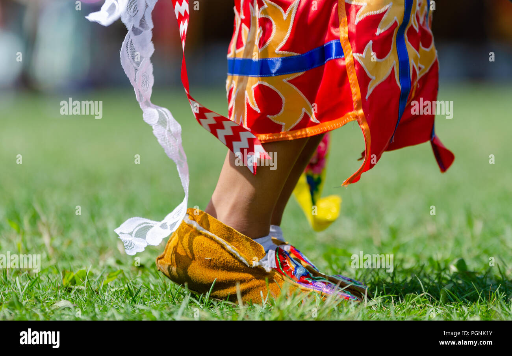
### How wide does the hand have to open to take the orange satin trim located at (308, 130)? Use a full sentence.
Measured across, the orange satin trim located at (308, 130) comes to 1.0 cm.

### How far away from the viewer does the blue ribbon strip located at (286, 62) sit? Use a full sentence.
The z-distance from the camera to the blue ribbon strip located at (286, 62) is 92.1 cm.

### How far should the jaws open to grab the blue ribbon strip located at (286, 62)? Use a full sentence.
The real width of the blue ribbon strip located at (286, 62) is roughly 1.9 cm.

